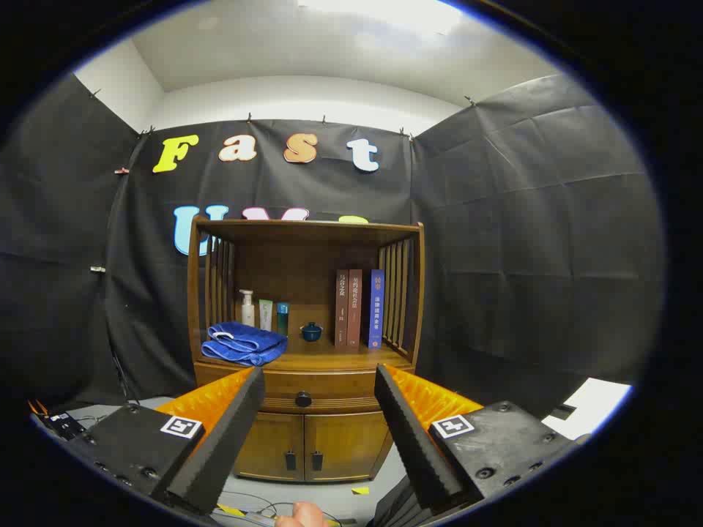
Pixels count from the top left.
| closer: the counter @ x=324, y=359 or the spot at pixel x=167, y=267 | counter @ x=324, y=359 |
| the spot at pixel x=267, y=173 z distance from camera (metres) | 1.193 |
| the spot at pixel x=394, y=98 depth from viewpoint (metres) | 1.546 |
| camera-to-spot at pixel x=269, y=260 distance (metres) | 0.838 |
| depth of the spot at pixel x=405, y=192 (metres) | 1.367 |
| the spot at pixel x=213, y=242 depth (from camera) (metres) | 0.627 |
